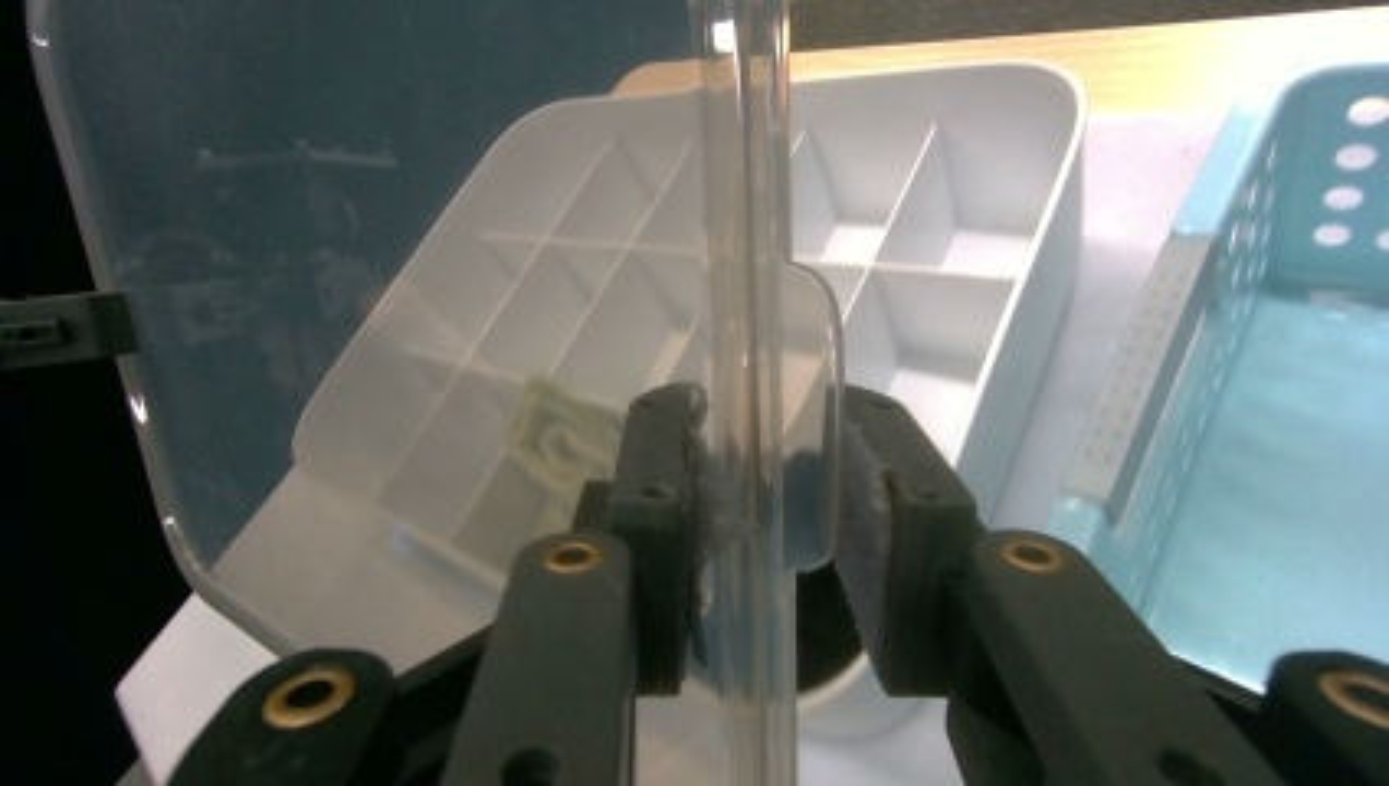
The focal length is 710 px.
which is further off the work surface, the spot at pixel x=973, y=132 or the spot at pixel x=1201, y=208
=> spot at pixel x=1201, y=208
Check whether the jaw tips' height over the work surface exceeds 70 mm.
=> Yes.
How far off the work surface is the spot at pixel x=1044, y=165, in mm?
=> 32
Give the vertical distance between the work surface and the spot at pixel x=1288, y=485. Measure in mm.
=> 0
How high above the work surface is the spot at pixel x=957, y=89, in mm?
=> 68
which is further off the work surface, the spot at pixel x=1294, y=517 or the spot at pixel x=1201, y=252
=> spot at pixel x=1201, y=252
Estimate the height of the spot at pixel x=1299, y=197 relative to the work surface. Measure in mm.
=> 39
